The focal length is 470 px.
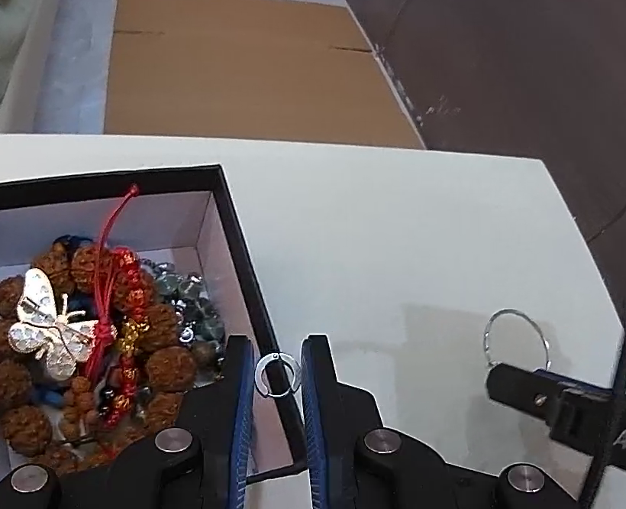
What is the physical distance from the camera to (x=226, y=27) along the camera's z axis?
1.047m

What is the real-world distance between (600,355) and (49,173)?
352mm

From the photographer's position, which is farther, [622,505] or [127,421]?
[622,505]

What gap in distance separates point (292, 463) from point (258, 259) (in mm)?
115

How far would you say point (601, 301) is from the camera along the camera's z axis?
0.296 m

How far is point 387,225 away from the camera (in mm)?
268

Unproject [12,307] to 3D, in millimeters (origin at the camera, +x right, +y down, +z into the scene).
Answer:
(-109, 21, 146)

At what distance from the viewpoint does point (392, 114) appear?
106.3 cm

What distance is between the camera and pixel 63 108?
774mm

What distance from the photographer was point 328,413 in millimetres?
87

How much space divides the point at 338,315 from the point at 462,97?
0.824m

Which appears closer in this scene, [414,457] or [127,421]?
[414,457]

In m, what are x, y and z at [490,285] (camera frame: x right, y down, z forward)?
(0.108, 0.019, 0.271)

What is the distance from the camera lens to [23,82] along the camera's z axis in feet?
1.633

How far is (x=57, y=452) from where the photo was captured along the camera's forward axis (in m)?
0.137

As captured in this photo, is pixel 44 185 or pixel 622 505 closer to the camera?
pixel 44 185

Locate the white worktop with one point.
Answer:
(393,232)

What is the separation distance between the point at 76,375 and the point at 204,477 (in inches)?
4.14
